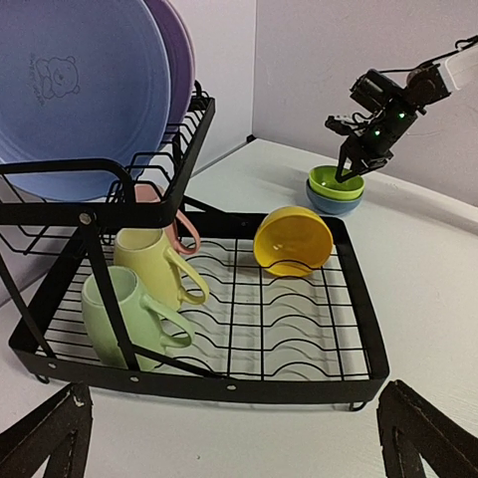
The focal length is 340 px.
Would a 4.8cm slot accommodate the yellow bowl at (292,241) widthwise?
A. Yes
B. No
B
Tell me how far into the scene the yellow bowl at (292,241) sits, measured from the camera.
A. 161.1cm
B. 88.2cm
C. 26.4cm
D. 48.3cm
D
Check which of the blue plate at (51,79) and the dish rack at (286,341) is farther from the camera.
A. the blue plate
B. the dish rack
B
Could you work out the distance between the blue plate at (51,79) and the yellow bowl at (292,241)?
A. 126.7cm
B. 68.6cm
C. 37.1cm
C
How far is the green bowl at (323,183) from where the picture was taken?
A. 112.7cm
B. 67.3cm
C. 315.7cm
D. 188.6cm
B
